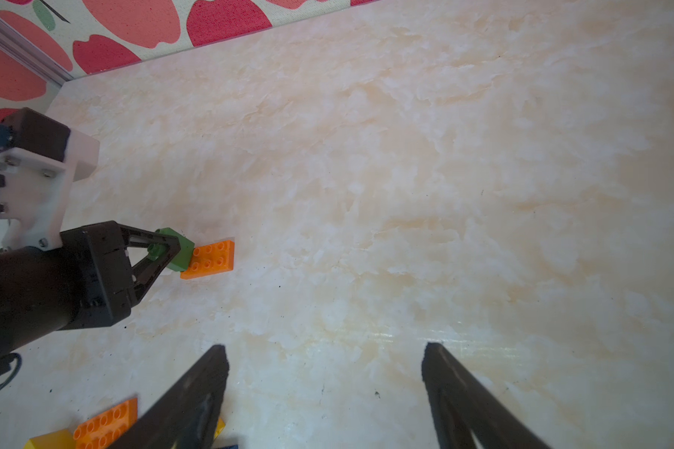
Q1. Say the gripper slides left. Does it end up farther from the green lego brick at column 179, row 262?
A1. No.

Q2. Which way does the orange brick at column 212, row 257 need to move, left or right, to be horizontally centred in the photo?
A2. right

Q3. After the gripper moves 0.08 m in its pointing direction, are the fingertips short of the point level with the green lego brick at column 179, row 262?
A3. Yes.

